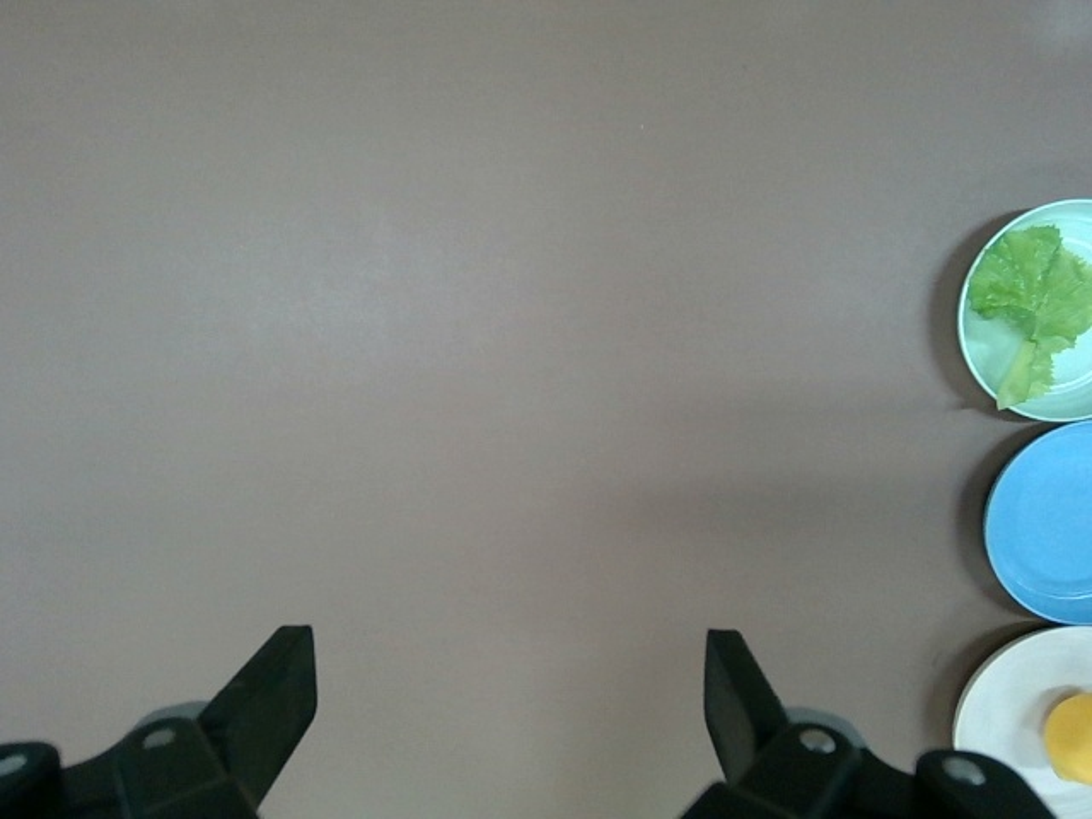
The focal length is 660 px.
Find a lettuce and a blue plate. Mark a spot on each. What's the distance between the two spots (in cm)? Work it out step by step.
Lettuce: pixel (1034, 307), depth ≈ 59.5 cm
Blue plate: pixel (1045, 521), depth ≈ 63.0 cm
Offset across the image ≈ 20.3 cm
Depth offset = 63.0 - 59.5 = 3.5 cm
Total distance = √(offset across the image² + depth offset²) = √(20.3² + 3.5²) = 20.6 cm
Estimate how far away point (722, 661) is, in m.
0.134
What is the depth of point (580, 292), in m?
0.625
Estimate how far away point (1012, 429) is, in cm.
63.0
